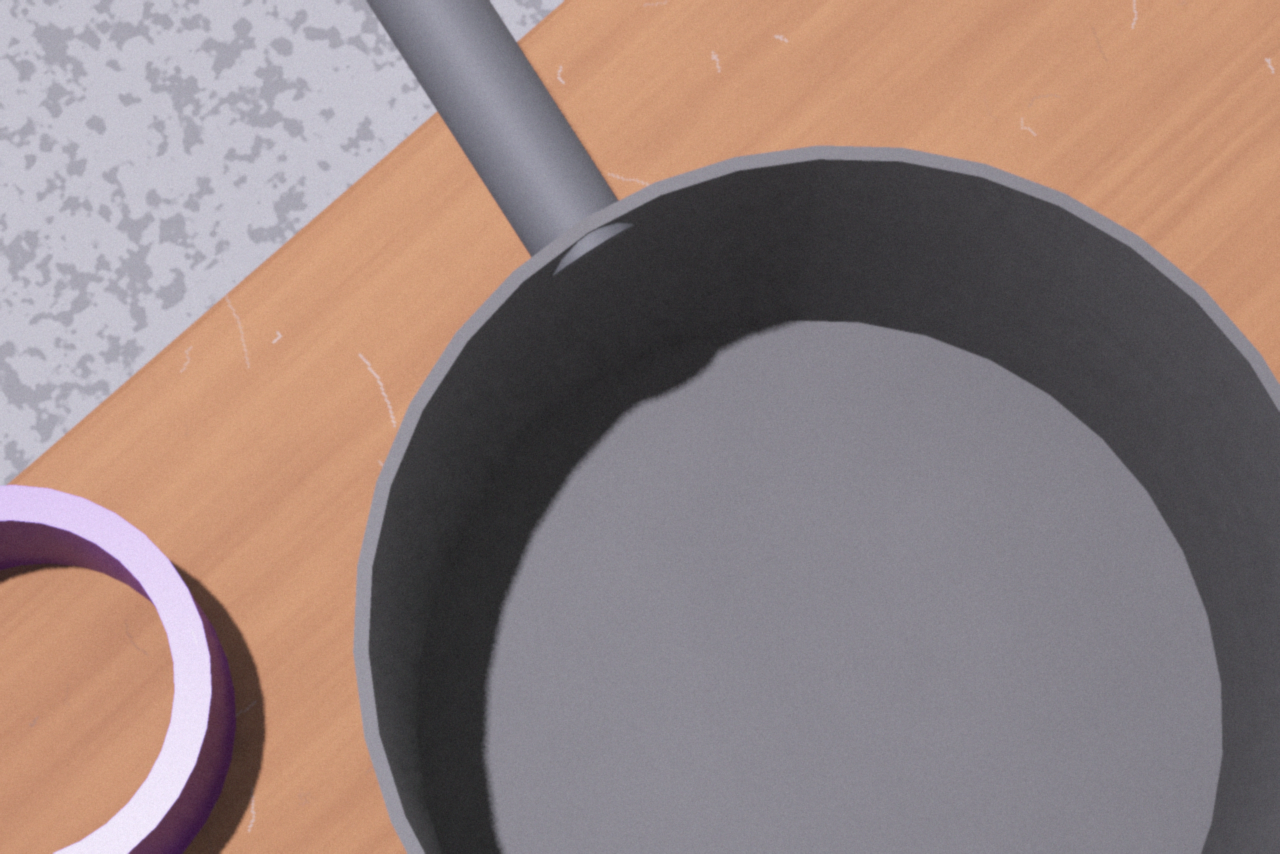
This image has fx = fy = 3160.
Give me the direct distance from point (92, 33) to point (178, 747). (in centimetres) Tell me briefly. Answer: ~88.8 cm
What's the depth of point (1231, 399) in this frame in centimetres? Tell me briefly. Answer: Depth: 66.3 cm.
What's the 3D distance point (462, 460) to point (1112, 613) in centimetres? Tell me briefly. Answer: Roughly 16.0 cm in a straight line.
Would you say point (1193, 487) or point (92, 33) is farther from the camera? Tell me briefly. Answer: It's point (92, 33).
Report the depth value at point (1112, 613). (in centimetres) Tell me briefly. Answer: It's about 74.2 cm away.
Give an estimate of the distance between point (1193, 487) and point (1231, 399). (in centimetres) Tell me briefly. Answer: 5.6 cm
